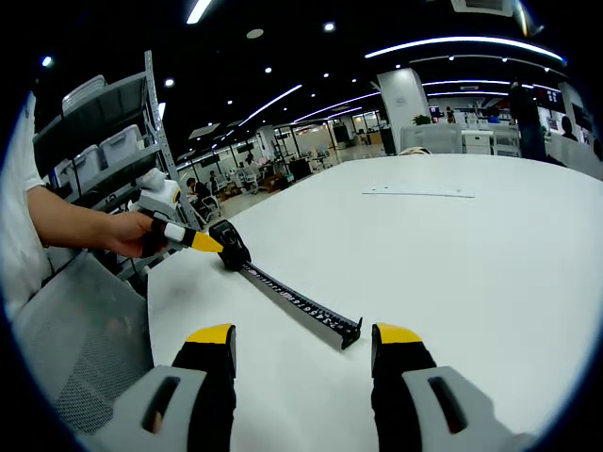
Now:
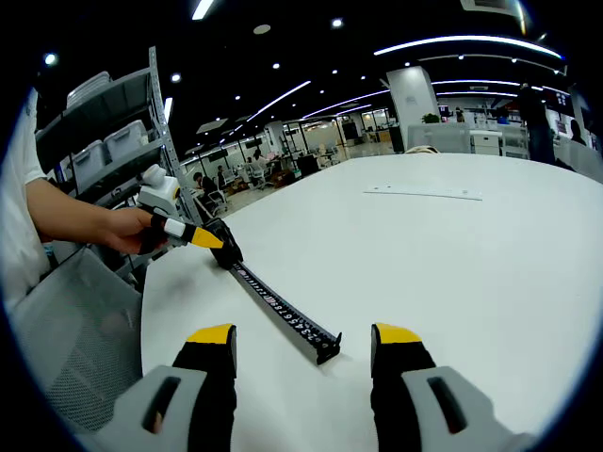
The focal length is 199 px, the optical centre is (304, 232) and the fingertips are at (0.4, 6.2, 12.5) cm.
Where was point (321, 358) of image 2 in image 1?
[345, 342]
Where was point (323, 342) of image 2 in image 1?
[345, 328]
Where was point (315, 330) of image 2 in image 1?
[335, 318]
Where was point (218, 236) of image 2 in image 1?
[224, 238]
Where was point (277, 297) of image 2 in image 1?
[293, 292]
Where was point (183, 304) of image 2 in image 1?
[190, 306]
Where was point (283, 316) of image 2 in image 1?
[302, 309]
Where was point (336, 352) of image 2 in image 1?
[357, 337]
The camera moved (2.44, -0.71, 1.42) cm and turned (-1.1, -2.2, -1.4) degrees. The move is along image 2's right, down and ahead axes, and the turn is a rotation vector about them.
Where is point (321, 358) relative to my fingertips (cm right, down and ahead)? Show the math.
In image 1: (345, 342)
Lens distortion: large, but it mostly cancels out here
With the camera's turn undone = (345, 342) rotated by (1.1, 2.2, 1.4) degrees = (350, 339)
Shift in x = 350 − 321 = 29 px
Pixels from centre = 350 − 304 = 46 px
Depth = (focal length × move right − pixels from centre × move ahead) ÷ shift = (199 × 2.44 − 46 × 1.42) ÷ 29 = (485.56 − 65.32) ÷ 29 = 420.24 ÷ 29 = 14.5 cm
Right of the camera ≈ 1.4 cm
Down from the camera ≈ 10.7 cm
From the fingertips = (right, down, depth) − fingertips = (1.4, 10.7, 14.5) − (0.4, 6.2, 12.5) = (1.0, 4.5, 2.0) cm
Would closing now pinch that exact spot? no
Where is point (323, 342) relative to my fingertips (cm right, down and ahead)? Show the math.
In image 1: (345, 328)
Lens distortion: too large to triangulate
Estimated depth ≈ 14.4 cm
Right of the camera ≈ 1.5 cm
Down from the camera ≈ 9.0 cm
From the fingertips = (right, down, depth) − fingertips = (1.5, 9.0, 14.4) − (0.4, 6.2, 12.5) = (1.1, 2.8, 1.9) cm
Would closing now pinch that exact spot? no
